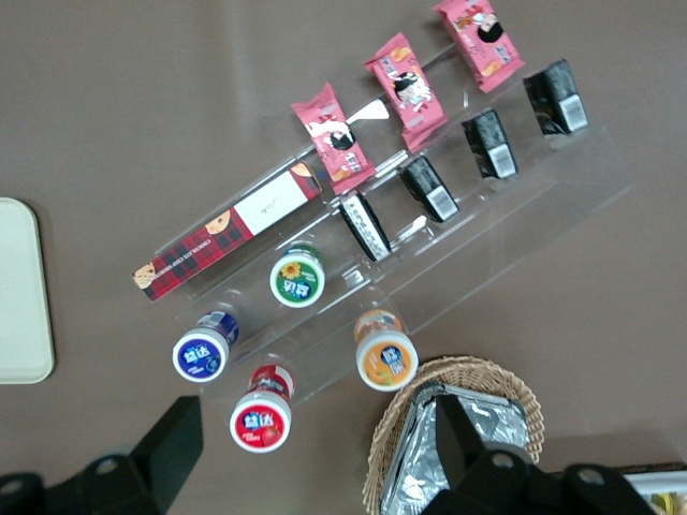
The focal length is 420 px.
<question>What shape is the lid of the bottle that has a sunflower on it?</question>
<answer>The lid is round.</answer>
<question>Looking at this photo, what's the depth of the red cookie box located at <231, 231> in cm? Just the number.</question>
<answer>46.5</answer>
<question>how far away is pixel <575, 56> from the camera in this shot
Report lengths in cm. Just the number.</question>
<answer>55.0</answer>
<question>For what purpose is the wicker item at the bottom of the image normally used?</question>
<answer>It is a basket, which is normally used for holding or carrying items.</answer>
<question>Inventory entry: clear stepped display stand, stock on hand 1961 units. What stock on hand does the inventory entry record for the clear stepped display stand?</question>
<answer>The inventory entry records 1961 units on hand.</answer>
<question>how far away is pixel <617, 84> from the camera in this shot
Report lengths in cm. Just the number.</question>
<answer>55.8</answer>
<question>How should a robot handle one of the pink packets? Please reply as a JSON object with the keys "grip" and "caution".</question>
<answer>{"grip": "Hold the packet gently by its sealed end or across its sides.", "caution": "Avoid squeezing hard, as the wrapper may tear and the contents may be crushed."}</answer>
